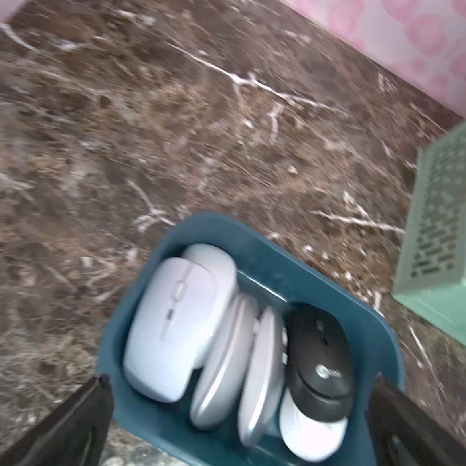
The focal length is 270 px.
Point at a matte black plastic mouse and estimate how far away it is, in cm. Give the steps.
Pixel: (319, 368)
Edges: (288, 362), (351, 362)
Size in the image = 351 − 288 = 63 px
Real size ≈ 5.6 cm
Distance from the camera = focal length × real size / size in the image = 270 × 5.6 / 63 = 24.0 cm
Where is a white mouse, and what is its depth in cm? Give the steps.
Pixel: (168, 340)
Edges: (134, 317), (208, 342)
Size in the image = √((208 − 134)² + (342 − 317)²) = 78 px
Real size ≈ 6.0 cm
Distance from the camera = focal length × real size / size in the image = 270 × 6.0 / 78 = 20.8 cm
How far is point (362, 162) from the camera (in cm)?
39.2
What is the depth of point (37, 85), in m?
0.288
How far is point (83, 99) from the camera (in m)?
0.298
